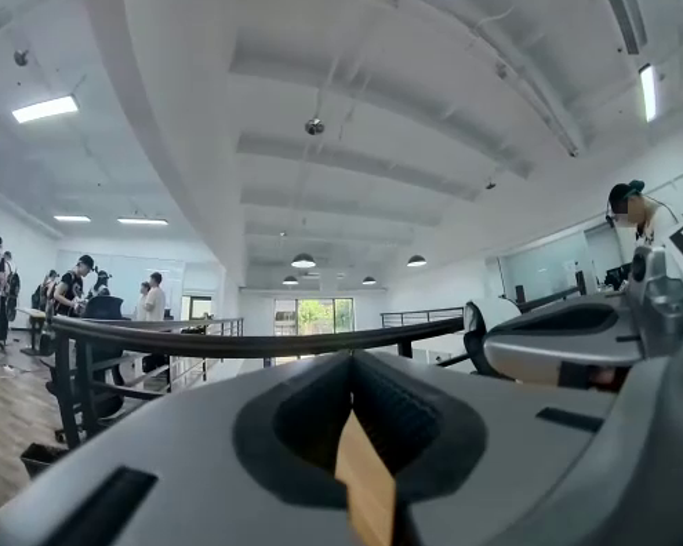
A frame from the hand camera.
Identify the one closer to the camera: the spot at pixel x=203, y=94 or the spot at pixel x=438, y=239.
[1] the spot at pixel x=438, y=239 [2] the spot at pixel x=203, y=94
2
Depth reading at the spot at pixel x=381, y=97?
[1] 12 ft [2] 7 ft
2
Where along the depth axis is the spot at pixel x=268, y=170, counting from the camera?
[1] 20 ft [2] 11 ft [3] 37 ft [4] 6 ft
2
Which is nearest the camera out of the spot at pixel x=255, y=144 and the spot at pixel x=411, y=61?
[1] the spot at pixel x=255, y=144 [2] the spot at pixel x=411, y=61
2
